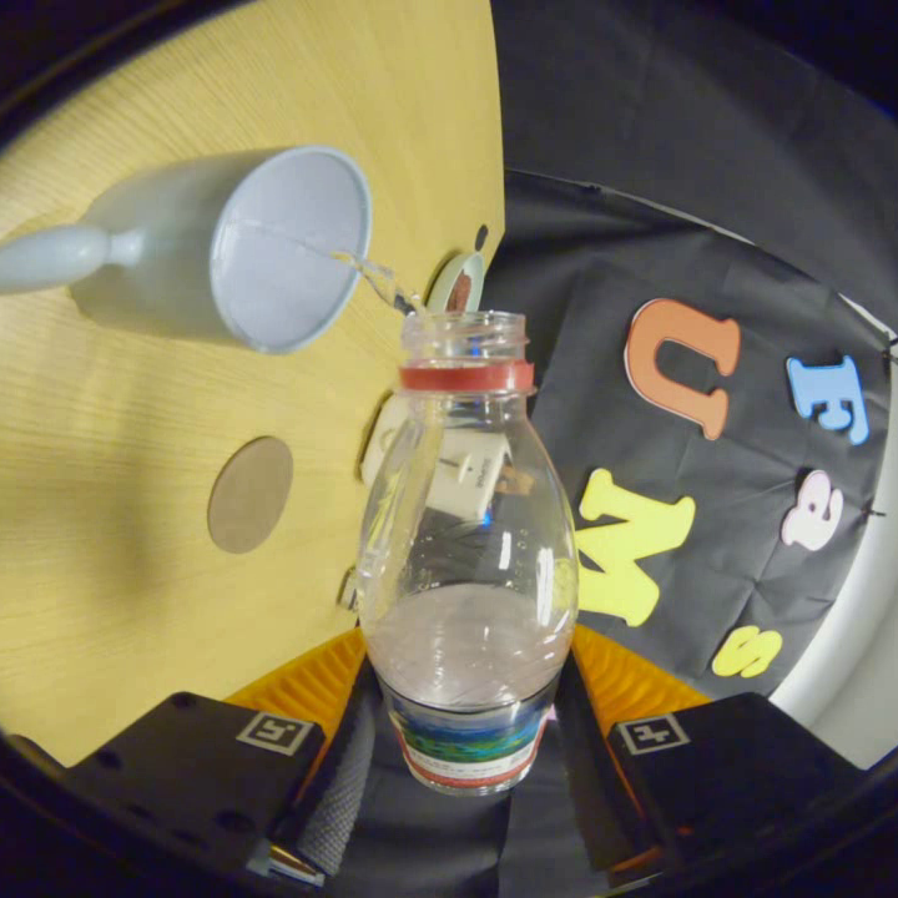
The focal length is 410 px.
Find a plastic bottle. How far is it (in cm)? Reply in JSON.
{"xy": [469, 556], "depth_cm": 9.1}
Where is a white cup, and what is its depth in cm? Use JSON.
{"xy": [191, 260], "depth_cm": 8.6}
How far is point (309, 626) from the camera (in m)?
0.463
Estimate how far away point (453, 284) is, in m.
0.511
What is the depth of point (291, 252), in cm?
12.4
